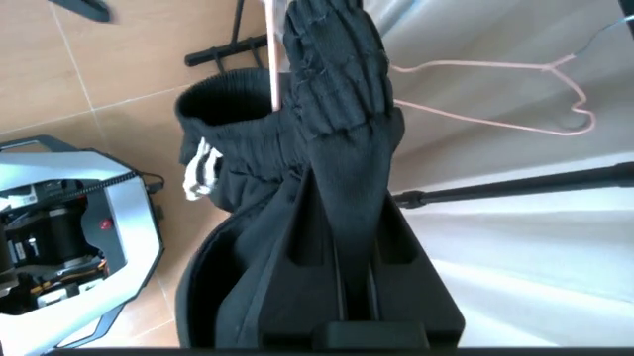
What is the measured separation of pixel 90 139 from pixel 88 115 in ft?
0.308

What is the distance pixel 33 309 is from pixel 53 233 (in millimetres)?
212

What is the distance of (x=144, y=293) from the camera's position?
45.51 inches

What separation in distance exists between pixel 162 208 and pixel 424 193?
1015 mm

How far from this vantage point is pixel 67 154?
914mm

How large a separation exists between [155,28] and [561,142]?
1.411 m

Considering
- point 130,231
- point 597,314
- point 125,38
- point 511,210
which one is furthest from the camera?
point 125,38

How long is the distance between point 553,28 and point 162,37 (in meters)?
1.322

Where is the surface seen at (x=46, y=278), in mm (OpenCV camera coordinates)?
(-795, 289, 933)

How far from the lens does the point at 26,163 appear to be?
873 mm

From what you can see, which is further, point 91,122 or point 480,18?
point 91,122

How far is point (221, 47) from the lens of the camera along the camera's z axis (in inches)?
52.16

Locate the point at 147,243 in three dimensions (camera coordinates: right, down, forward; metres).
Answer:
(-0.502, 0.189, 0.956)

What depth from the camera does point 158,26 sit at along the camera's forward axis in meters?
1.277

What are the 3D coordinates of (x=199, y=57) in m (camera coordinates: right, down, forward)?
(-0.466, -0.508, 1.294)

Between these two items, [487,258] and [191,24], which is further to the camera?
[191,24]

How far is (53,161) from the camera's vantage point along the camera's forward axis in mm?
897

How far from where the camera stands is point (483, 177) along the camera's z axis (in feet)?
2.108

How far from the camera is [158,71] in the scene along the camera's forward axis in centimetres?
125.6

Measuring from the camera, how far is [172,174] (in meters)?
1.229

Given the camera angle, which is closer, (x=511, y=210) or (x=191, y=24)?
(x=511, y=210)

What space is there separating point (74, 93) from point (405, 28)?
1.173 m

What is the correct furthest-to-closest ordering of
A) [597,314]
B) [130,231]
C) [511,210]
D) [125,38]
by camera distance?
1. [125,38]
2. [130,231]
3. [511,210]
4. [597,314]
